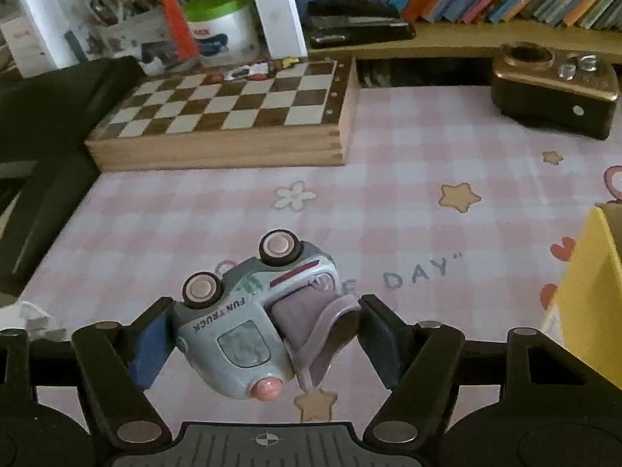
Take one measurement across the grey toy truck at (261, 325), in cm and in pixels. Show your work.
Physical size ≈ 5.1 cm
Edge pixels: (198, 373), (337, 270)
Size in pixels = sqrt((337 - 198)^2 + (373 - 270)^2) = 173 px
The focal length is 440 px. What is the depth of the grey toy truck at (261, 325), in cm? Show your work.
Depth = focal length * physical size / size in pixels = 440 * 5.1 / 173 = 13.0 cm
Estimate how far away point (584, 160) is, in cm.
32.3
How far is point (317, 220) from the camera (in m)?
0.351
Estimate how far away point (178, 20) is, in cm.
50.2
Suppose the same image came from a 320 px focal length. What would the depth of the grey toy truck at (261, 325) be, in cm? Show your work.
Depth = focal length * physical size / size in pixels = 320 * 5.1 / 173 = 9.4 cm
